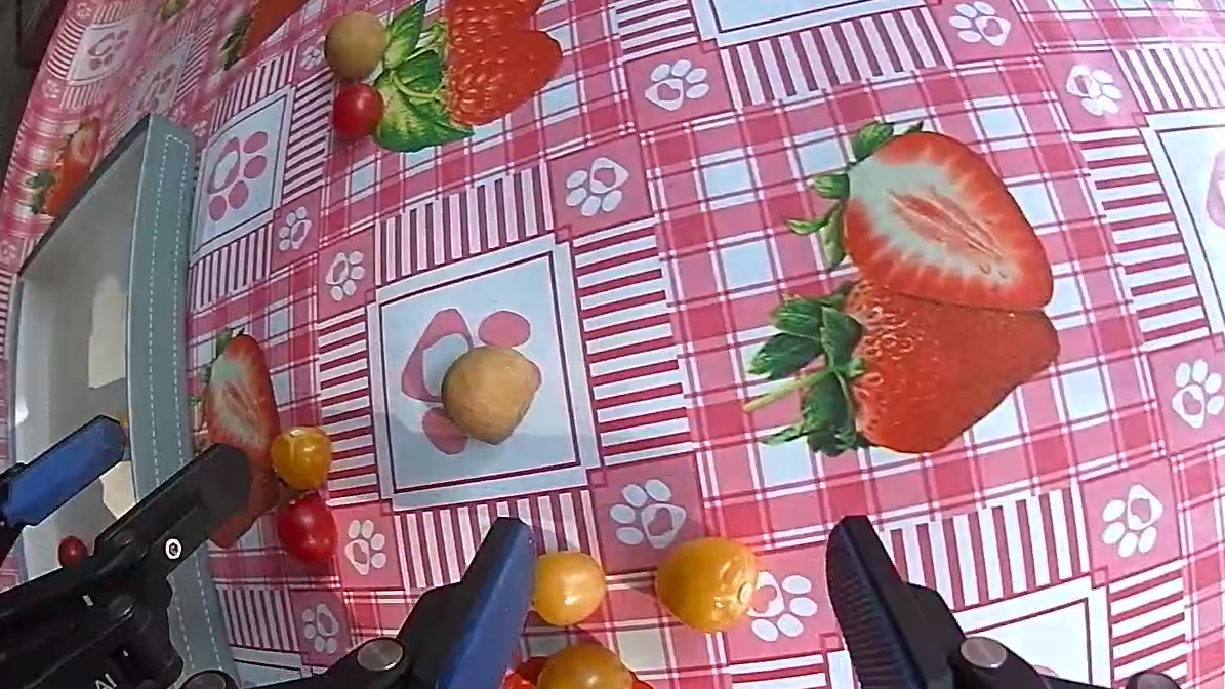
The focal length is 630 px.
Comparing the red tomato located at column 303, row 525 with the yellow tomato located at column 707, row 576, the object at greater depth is the red tomato.
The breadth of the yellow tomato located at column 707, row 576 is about 2cm.
